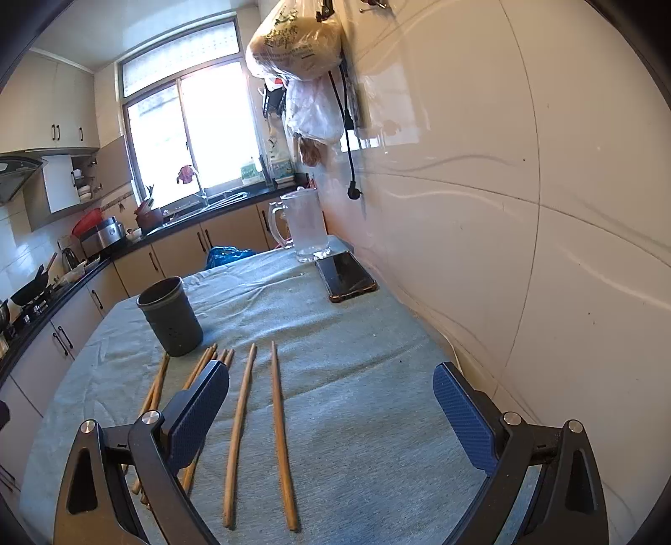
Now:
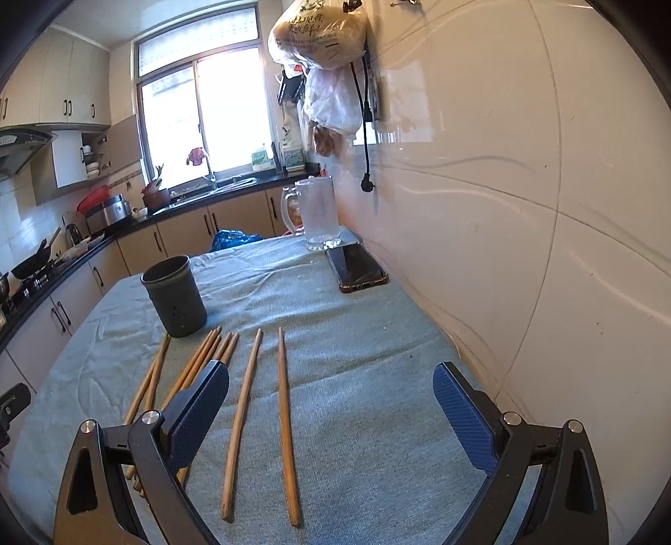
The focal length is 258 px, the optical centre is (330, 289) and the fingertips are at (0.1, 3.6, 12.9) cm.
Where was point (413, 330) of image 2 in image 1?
[402, 335]
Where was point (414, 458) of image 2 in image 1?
[405, 461]
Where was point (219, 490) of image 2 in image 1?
[220, 500]
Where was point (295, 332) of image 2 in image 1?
[287, 344]
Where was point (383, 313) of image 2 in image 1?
[373, 320]
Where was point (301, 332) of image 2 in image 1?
[293, 344]
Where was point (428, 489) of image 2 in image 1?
[421, 491]
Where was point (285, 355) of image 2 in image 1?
[278, 366]
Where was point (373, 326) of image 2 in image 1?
[363, 334]
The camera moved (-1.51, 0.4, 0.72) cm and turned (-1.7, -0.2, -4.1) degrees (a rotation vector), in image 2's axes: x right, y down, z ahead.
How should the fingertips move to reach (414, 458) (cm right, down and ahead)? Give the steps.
Same point in image 1: (405, 461)
Lens distortion: too large to triangulate
Estimated depth ≈ 16.4 cm
Right of the camera ≈ 6.6 cm
Down from the camera ≈ 13.4 cm
From the fingertips = (right, down, depth) - fingertips = (6.6, 13.4, 16.4) - (0.1, 3.6, 12.9) = (6.5, 9.8, 3.5) cm
Between the fingers? no
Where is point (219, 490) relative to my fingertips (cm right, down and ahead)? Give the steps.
Same point in image 1: (220, 500)
Lens distortion: too large to triangulate
Estimated depth ≈ 14.9 cm
Right of the camera ≈ -9.2 cm
Down from the camera ≈ 16.6 cm
From the fingertips = (right, down, depth) - fingertips = (-9.2, 16.6, 14.9) - (0.1, 3.6, 12.9) = (-9.3, 13.0, 2.0) cm
Between the fingers? no
